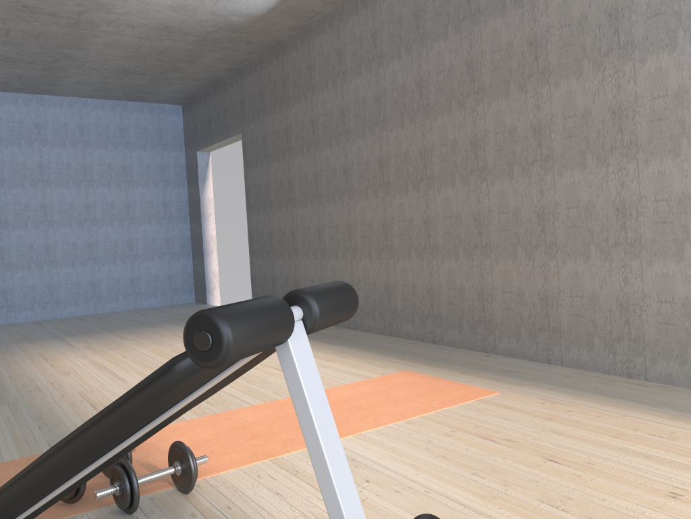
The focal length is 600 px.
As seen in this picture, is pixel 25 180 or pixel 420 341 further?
pixel 25 180

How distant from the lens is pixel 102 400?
331 cm

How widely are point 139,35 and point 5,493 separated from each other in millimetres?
5227

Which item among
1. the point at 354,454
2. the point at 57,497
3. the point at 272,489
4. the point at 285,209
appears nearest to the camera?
the point at 57,497

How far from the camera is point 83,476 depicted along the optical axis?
4.30ft

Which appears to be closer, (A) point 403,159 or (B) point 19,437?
(B) point 19,437

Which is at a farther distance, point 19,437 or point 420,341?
point 420,341

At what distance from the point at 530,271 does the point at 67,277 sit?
6071mm

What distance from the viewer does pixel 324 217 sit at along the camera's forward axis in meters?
5.49

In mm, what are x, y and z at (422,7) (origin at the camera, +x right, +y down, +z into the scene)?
(542, -1779, 4235)

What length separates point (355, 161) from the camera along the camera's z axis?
5035 mm

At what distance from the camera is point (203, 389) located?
1.07 meters

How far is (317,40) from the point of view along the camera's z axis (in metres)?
5.38

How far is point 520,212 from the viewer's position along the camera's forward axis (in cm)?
365

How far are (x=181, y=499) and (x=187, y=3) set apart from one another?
4.10 meters

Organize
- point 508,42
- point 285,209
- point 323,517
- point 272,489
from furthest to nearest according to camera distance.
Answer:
point 285,209, point 508,42, point 272,489, point 323,517

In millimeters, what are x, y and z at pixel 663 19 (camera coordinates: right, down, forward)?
(1523, -1145, 2865)

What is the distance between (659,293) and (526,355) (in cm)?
95

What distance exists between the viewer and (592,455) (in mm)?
2145

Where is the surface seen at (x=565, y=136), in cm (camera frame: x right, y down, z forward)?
(123, -69, 336)

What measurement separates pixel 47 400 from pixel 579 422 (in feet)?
9.22

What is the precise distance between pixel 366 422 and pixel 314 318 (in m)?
1.76

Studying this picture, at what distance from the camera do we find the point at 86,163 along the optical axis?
7.67 m
